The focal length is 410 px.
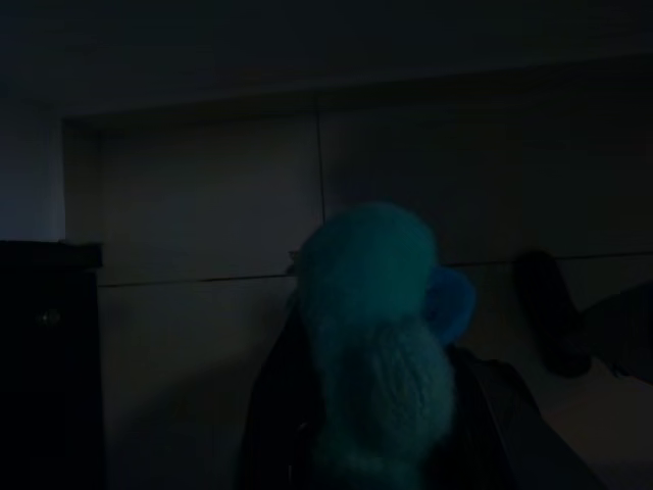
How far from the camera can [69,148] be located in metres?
0.636

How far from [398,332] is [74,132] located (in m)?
0.742

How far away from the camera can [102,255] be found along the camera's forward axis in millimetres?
691

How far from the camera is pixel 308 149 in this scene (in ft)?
2.141

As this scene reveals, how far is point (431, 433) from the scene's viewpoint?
0.065 m

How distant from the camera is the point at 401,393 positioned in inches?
2.49

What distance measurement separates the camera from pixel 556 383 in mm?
593

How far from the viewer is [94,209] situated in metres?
0.682

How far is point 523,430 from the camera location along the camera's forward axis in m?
0.064

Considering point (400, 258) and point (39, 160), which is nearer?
point (400, 258)

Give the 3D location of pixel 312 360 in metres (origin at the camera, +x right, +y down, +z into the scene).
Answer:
(-0.002, 0.020, 0.071)

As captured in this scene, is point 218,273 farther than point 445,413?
Yes

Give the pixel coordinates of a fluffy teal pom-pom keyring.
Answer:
(375, 326)

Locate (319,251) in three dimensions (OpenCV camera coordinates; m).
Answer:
(-0.001, 0.001, 0.078)

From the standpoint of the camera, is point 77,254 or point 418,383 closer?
point 418,383

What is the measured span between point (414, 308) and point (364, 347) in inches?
0.48
